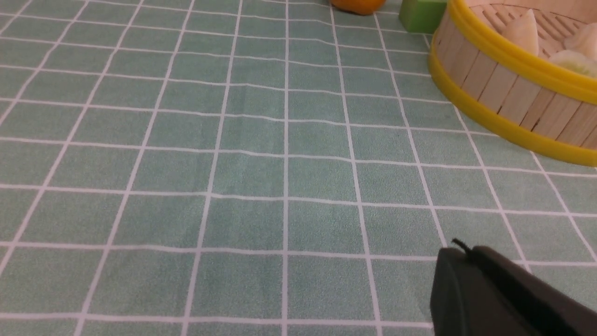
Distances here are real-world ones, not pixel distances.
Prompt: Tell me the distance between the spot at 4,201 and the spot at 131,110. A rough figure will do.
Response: 10 centimeters

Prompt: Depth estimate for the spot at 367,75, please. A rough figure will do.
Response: 37 centimeters

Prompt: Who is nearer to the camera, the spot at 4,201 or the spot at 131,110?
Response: the spot at 4,201

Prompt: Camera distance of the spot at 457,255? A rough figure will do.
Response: 11 centimeters

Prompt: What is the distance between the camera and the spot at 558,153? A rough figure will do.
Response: 32 centimeters

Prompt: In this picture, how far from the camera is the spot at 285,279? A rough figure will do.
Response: 22 centimeters

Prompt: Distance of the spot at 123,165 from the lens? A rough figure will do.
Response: 27 centimeters

